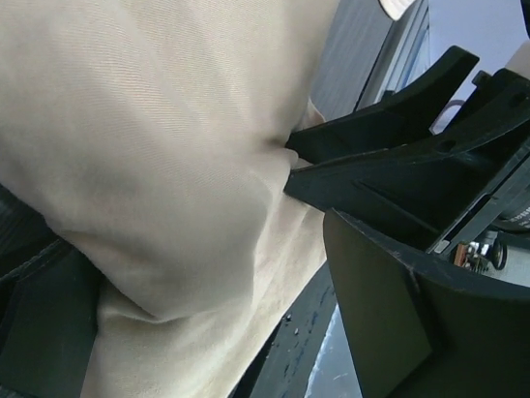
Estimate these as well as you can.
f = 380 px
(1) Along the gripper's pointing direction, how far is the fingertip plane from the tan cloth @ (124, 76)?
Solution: Approximately 0.013 m
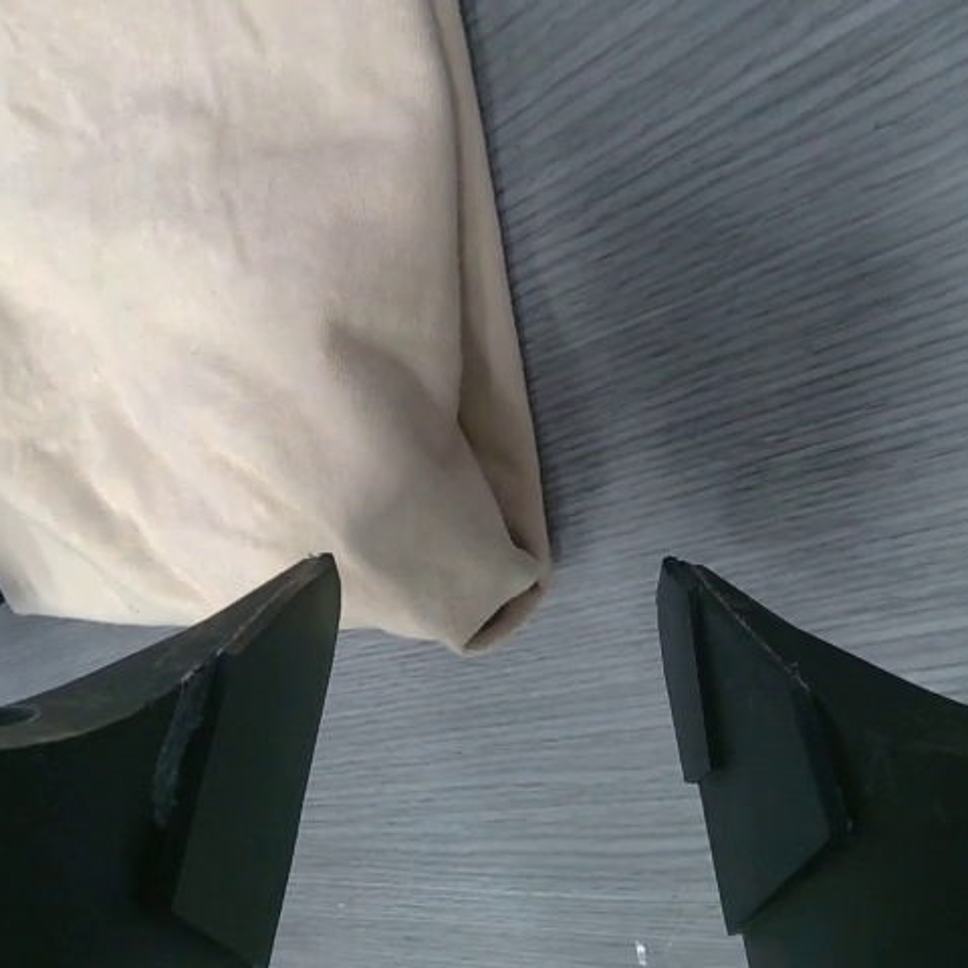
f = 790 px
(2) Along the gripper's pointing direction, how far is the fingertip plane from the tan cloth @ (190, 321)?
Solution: Approximately 0.062 m
